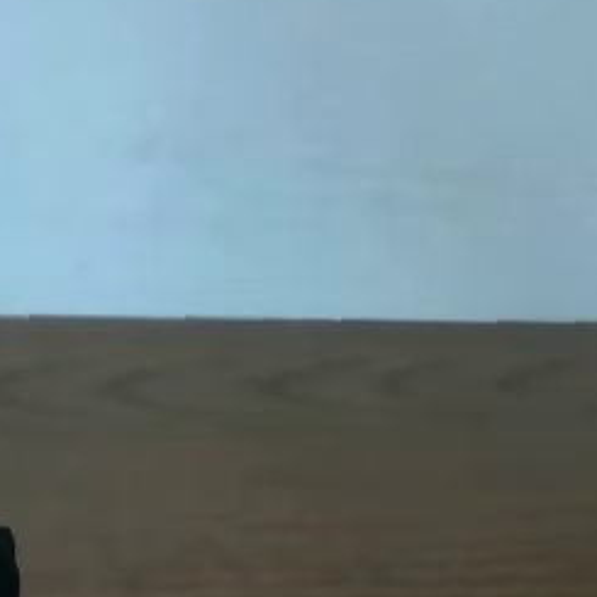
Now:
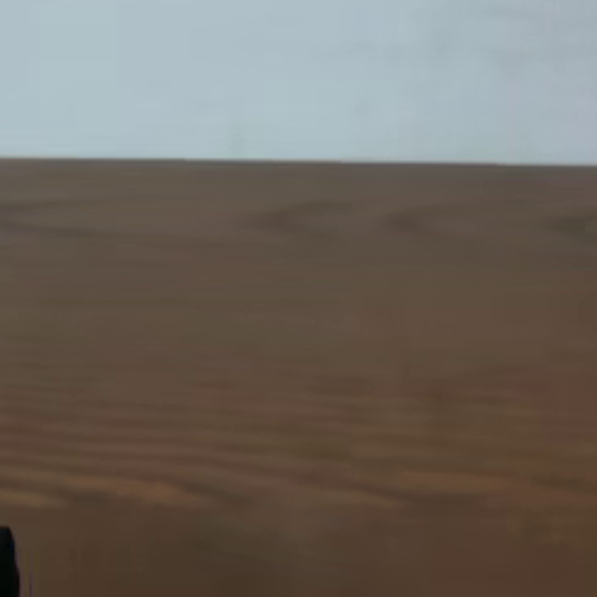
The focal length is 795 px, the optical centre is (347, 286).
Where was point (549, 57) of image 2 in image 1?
[262, 225]
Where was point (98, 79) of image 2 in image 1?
out of view
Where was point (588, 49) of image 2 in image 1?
[296, 220]
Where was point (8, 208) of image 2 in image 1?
out of view
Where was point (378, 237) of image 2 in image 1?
[93, 403]
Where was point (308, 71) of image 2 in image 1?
[28, 230]
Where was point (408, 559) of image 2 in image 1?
out of view
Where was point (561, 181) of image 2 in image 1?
[273, 336]
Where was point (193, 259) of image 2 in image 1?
out of view
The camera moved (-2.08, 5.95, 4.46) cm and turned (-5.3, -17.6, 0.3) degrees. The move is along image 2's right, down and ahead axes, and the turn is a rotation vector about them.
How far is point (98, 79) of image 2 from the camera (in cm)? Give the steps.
Same point in image 1: out of view, so can't triangulate
Estimated depth ≈ 57.4 cm
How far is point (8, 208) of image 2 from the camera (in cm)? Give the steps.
Same point in image 1: out of view, so can't triangulate
Estimated depth ≈ 52.9 cm
